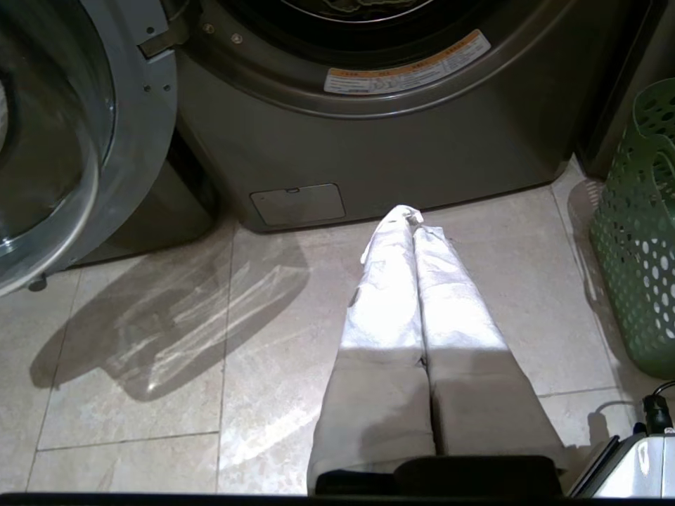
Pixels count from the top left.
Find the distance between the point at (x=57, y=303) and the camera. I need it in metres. about 0.971 metres
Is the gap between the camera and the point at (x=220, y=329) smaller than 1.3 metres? yes
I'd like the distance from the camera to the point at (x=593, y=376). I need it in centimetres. about 71.8 centimetres
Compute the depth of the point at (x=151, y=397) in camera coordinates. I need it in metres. about 0.840 metres
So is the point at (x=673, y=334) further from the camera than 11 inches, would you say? yes
